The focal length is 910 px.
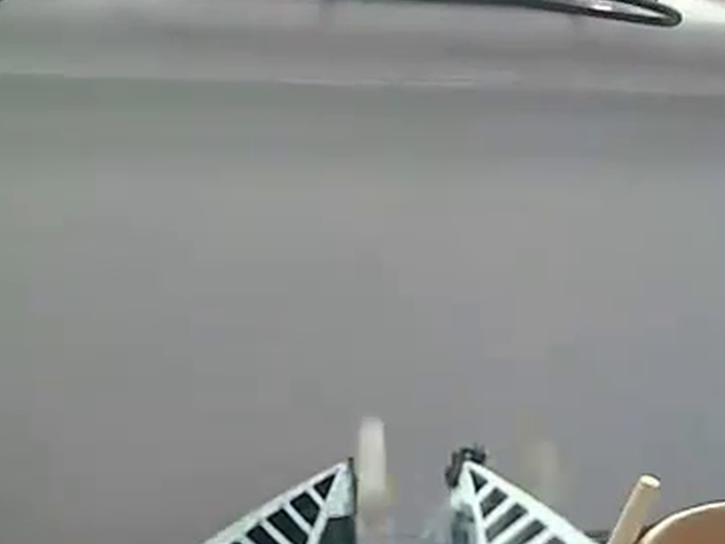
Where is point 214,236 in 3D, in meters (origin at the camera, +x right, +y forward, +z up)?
(-0.059, 0.364, 0.014)

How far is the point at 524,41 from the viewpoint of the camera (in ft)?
1.07

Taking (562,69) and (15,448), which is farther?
(15,448)

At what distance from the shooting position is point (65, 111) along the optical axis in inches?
13.09

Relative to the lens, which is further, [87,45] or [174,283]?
[174,283]

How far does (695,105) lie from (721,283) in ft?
0.30

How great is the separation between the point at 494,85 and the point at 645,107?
8.1 centimetres

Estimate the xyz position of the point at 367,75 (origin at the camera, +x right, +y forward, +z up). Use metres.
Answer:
(0.002, 0.325, 0.068)

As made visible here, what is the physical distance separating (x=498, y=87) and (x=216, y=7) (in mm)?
105

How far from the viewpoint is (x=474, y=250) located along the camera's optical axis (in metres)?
0.39

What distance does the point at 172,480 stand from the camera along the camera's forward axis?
408 millimetres

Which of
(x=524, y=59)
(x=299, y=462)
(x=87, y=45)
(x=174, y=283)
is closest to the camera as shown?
(x=87, y=45)

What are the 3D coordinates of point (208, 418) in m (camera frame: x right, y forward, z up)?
(-0.068, 0.398, -0.064)

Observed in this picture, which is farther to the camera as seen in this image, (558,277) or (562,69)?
(558,277)

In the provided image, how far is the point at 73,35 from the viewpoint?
29.7 centimetres

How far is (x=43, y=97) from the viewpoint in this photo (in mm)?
328

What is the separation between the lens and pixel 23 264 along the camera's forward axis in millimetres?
353

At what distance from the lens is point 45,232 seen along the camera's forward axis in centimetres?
35.0

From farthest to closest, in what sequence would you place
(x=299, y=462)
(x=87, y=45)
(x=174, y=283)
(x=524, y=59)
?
1. (x=299, y=462)
2. (x=174, y=283)
3. (x=524, y=59)
4. (x=87, y=45)

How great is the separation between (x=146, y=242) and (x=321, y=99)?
0.288 feet

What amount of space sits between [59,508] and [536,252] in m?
0.24

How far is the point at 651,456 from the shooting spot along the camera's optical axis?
0.46 m

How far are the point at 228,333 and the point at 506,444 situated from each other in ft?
0.49
